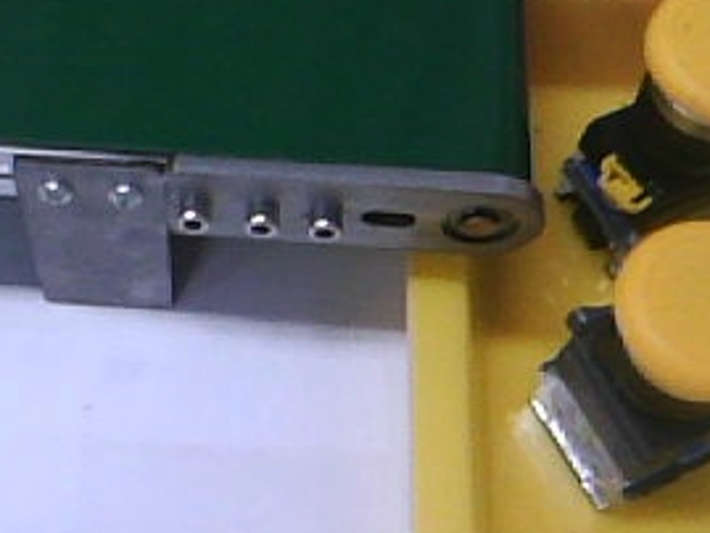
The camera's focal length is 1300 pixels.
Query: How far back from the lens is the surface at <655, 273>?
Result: about 26.3 centimeters
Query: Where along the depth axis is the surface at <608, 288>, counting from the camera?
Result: about 34.8 centimeters
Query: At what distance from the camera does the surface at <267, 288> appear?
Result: about 34.0 centimeters
